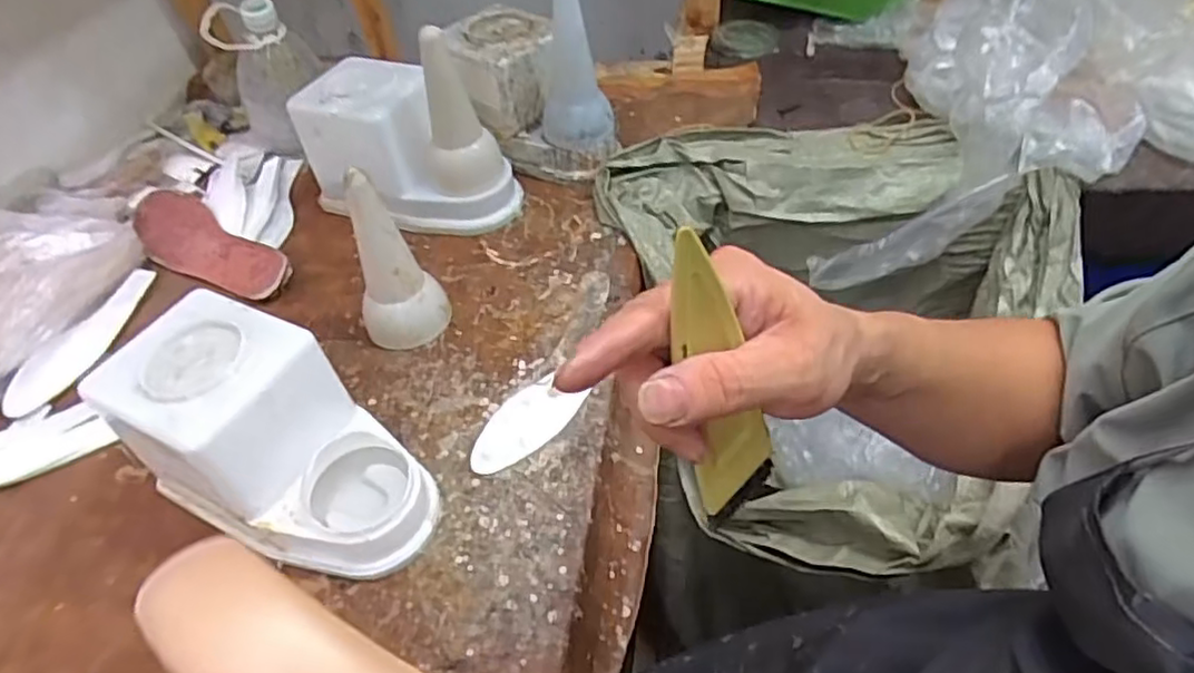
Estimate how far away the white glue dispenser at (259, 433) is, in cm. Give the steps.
Opposite edges: (162, 316), (383, 576)
Real span ~ 21.8 cm
Span in pixels = sqrt((383 - 162)**2 + (576 - 316)**2) = 341 px
Focal length ~ 730 px
Distance from the camera = focal length * real span / span in pixels = 730 * 21.8 / 341 = 46.7 cm
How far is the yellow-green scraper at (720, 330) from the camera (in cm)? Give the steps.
Opposite edges: (682, 226), (739, 504)
Real span ~ 10.5 cm
Span in pixels = sqrt((739 - 682)**2 + (504 - 226)**2) = 284 px
Distance from the camera = focal length * real span / span in pixels = 730 * 10.5 / 284 = 27.0 cm
